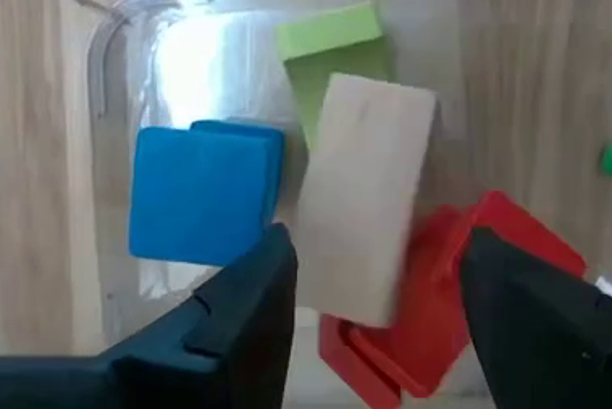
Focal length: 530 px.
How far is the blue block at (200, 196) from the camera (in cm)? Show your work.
True size: about 3.6 cm
Edge pixels: (133, 190), (263, 203)
Size in the image = sqrt((263 - 133)^2 + (203 - 190)^2) = 131 px
Distance = focal length * true size / size in the image = 530 * 3.6 / 131 = 14.6 cm
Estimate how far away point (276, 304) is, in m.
0.081
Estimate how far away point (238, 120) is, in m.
0.176
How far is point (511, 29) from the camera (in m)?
0.175
